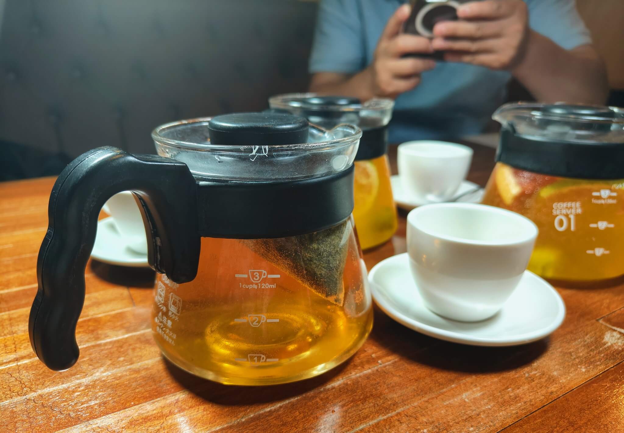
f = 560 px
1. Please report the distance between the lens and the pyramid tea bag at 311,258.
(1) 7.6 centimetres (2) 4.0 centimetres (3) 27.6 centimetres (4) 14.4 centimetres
3
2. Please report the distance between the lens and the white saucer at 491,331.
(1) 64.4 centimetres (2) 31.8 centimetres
2
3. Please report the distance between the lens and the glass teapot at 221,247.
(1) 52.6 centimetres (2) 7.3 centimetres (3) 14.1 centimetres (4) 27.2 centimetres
4
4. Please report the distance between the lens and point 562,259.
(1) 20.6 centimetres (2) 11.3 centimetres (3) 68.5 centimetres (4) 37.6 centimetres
4
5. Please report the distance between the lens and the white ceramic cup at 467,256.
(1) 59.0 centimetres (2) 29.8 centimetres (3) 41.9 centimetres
2
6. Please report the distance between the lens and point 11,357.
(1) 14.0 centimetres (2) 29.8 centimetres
2
